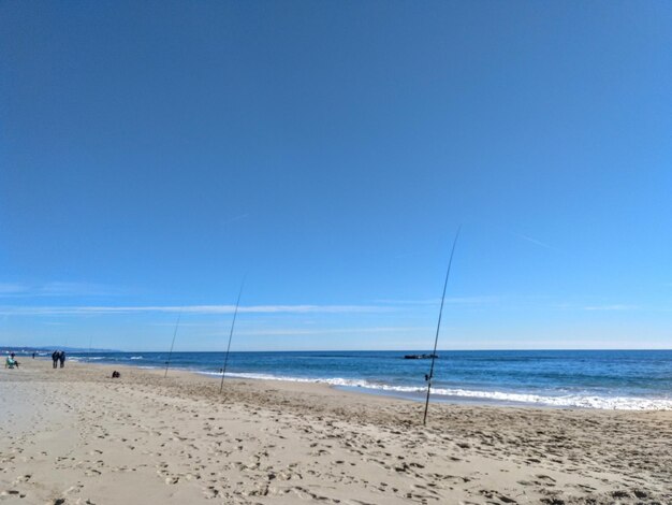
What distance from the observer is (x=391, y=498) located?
5.19 m

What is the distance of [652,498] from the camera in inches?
222

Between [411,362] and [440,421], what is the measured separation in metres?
66.1

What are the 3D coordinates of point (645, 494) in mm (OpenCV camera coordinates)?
(4217, 3296, 5773)

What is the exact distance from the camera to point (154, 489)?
5.20 m

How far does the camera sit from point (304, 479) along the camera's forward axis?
5727 millimetres

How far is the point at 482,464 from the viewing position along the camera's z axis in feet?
22.7

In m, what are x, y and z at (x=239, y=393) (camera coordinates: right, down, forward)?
(-4.39, 6.45, 19.38)

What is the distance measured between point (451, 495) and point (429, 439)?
11.4ft

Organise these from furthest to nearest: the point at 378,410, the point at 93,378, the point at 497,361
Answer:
1. the point at 497,361
2. the point at 93,378
3. the point at 378,410

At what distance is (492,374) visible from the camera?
40.9 m

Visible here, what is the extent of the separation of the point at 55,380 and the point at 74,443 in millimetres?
18383

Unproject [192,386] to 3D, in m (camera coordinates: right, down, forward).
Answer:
(-7.86, 7.33, 23.27)

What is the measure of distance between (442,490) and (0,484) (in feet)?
18.1

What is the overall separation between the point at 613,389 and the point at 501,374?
50.8 ft

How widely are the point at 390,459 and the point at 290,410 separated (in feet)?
22.2

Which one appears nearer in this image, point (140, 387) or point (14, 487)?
point (14, 487)

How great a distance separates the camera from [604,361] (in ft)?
219

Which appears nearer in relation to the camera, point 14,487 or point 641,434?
point 14,487

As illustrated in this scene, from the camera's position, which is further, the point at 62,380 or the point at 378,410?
the point at 62,380

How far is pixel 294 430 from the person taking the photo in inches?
352

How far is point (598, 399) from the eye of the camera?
20734 mm

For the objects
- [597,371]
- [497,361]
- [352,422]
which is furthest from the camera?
[497,361]
